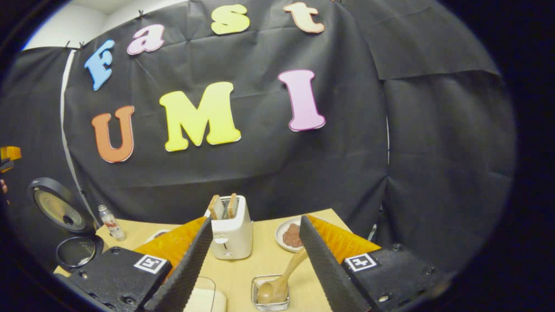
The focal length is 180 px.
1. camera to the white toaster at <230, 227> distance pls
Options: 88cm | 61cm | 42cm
42cm
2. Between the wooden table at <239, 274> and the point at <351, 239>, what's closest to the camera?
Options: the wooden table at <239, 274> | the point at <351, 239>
the point at <351, 239>
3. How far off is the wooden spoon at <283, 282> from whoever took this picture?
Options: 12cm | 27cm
27cm
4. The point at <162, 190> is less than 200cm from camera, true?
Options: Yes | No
Yes
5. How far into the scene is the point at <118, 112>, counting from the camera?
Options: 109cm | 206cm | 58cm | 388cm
58cm
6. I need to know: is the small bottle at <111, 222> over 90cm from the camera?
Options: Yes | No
No
